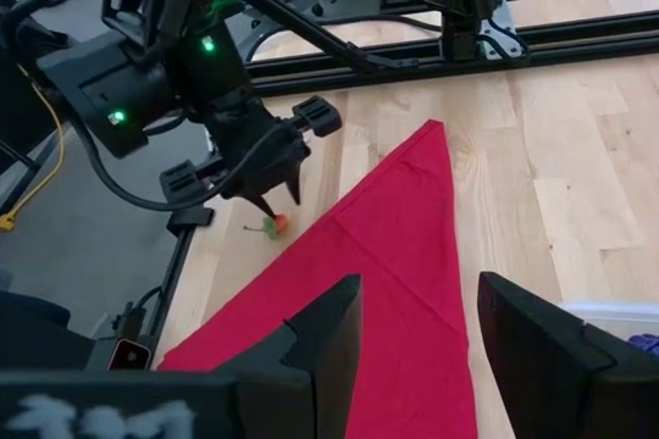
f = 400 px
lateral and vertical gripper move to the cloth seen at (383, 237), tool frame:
left: 0.9 cm / down: 11.7 cm
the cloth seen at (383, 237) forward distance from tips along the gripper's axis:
31.5 cm
